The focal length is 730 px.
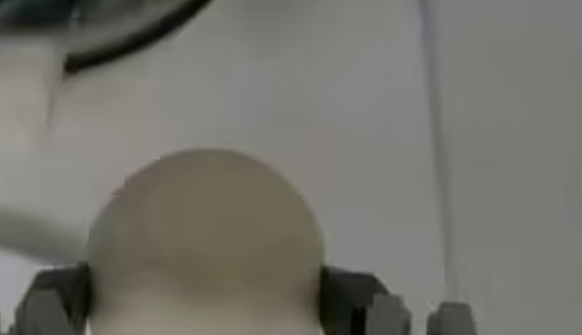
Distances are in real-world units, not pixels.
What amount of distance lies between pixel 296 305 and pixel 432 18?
0.408 m

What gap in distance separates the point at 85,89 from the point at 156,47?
0.059 metres

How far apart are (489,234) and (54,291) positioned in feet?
1.423

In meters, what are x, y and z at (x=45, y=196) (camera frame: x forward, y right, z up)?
(0.465, -0.163, -0.020)

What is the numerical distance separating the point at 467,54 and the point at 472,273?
0.167m

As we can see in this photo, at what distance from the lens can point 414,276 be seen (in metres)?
0.550

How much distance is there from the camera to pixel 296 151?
0.531 meters

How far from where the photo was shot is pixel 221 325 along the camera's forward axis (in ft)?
0.698

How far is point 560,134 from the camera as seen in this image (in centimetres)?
61.3

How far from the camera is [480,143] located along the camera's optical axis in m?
0.585

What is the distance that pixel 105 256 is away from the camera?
0.732 feet

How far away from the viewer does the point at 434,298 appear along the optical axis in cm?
55.3

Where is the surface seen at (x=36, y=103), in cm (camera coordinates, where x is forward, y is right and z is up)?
(28.1, -10.3, 2.6)

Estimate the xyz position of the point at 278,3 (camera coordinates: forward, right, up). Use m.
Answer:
(0.540, -0.010, 0.122)

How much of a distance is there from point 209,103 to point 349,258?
5.81 inches

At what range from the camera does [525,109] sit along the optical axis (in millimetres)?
604

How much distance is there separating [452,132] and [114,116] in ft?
0.842

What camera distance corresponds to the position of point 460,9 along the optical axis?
59.5cm
